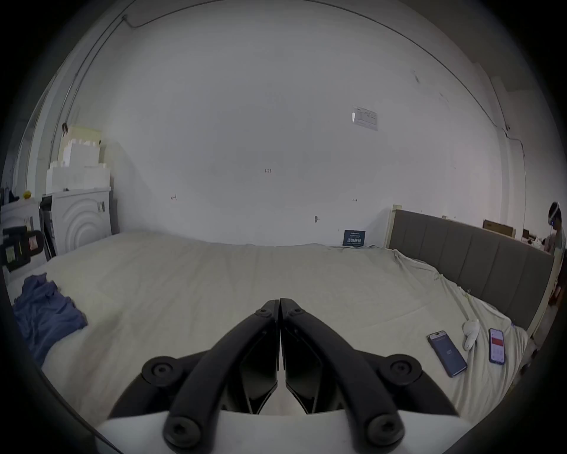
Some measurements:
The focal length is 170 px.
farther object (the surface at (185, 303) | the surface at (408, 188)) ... The surface at (408, 188)
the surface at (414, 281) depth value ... 57.4 centimetres
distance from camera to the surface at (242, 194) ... 102.9 centimetres
